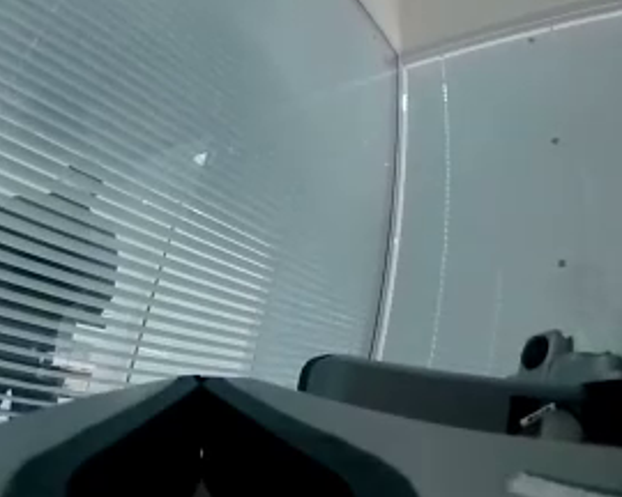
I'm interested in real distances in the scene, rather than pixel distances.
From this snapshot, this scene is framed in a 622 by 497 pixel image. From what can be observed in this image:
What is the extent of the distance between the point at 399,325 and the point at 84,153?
94.0 cm

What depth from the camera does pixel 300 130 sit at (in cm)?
73.1

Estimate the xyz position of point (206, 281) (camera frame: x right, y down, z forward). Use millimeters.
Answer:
(-163, 55, 535)

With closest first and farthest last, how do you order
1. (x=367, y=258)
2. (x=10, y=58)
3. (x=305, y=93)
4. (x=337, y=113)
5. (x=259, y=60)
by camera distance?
(x=10, y=58), (x=259, y=60), (x=305, y=93), (x=337, y=113), (x=367, y=258)

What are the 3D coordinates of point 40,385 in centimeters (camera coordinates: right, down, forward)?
(-31.2, 17.9, 32.5)

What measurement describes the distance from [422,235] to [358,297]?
0.30 m

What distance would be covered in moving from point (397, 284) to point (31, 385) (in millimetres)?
965

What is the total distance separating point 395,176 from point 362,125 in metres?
0.24

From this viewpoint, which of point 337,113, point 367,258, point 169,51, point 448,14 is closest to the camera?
point 169,51

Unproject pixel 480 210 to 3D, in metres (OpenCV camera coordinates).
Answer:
(0.490, -0.101, 1.014)

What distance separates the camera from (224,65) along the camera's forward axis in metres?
0.55

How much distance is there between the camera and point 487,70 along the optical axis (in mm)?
1095

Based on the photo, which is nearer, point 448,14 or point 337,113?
point 337,113

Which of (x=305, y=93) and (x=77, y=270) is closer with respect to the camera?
(x=77, y=270)

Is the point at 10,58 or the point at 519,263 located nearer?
the point at 10,58

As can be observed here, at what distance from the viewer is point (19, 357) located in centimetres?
30.5

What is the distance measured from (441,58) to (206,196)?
1.12 metres

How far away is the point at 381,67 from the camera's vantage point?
1110 mm

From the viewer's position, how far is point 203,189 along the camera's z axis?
1.719 ft

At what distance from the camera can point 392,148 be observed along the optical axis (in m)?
1.14

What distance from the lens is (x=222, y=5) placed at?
54.5 centimetres

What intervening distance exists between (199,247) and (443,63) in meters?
1.15

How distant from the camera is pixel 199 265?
522mm
